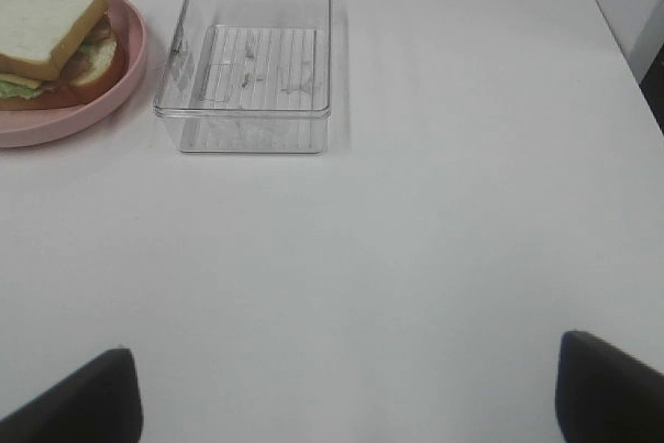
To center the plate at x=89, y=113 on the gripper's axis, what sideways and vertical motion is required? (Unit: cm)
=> left by 19.4 cm and up by 0.5 cm
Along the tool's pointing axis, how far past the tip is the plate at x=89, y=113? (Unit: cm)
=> approx. 35.2 cm
